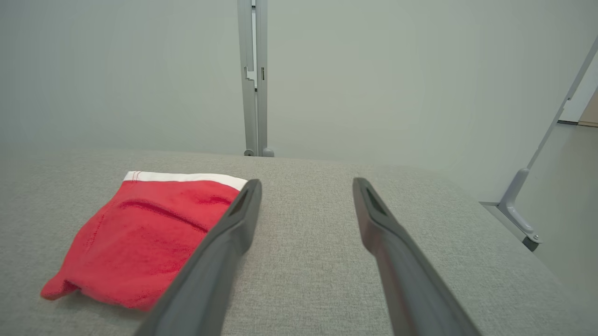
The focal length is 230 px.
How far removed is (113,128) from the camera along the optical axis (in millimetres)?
757

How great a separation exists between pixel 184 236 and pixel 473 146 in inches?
36.27

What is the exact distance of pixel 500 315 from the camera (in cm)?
21.0

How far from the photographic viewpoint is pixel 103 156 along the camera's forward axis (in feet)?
1.38

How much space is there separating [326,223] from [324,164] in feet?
0.59

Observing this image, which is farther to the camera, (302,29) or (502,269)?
(302,29)

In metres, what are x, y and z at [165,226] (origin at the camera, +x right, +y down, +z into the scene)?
(-0.123, 0.055, 0.210)

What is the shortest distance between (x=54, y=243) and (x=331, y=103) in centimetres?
67.6

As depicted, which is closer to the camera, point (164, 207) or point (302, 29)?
point (164, 207)

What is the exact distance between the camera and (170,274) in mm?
183

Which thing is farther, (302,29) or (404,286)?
(302,29)

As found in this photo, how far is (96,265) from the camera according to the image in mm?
175

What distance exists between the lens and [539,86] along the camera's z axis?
0.69 m

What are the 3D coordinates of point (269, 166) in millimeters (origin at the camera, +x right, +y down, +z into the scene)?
(-54, -1, 427)

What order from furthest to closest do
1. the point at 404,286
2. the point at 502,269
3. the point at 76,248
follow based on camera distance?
the point at 502,269, the point at 76,248, the point at 404,286

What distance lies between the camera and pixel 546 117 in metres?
0.73

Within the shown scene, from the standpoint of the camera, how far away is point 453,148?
0.79 metres

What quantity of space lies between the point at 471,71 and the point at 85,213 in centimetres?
93.9

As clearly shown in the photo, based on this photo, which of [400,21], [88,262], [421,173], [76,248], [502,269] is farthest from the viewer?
[400,21]

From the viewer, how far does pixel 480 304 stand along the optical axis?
21.8 centimetres

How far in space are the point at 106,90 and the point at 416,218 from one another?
90.7 cm

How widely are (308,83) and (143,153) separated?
47.7 cm

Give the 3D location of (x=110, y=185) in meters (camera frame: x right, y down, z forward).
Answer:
(-0.277, 0.027, 0.331)
